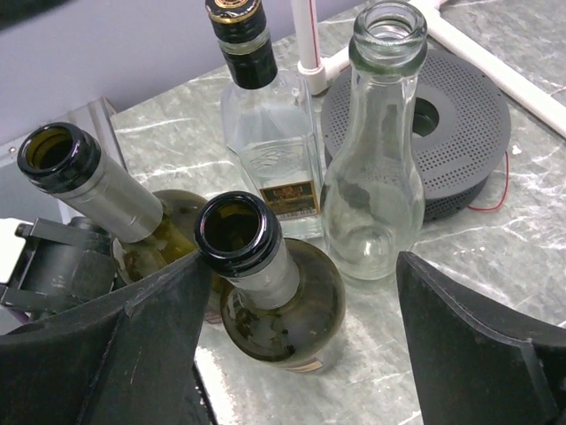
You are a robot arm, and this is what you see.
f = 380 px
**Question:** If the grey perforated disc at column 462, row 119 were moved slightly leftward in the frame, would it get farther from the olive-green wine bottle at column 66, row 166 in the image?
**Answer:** No

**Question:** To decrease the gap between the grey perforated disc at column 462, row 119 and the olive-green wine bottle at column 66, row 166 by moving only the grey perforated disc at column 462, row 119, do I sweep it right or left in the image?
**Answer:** Left

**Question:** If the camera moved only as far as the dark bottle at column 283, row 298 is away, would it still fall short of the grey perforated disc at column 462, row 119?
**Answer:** Yes

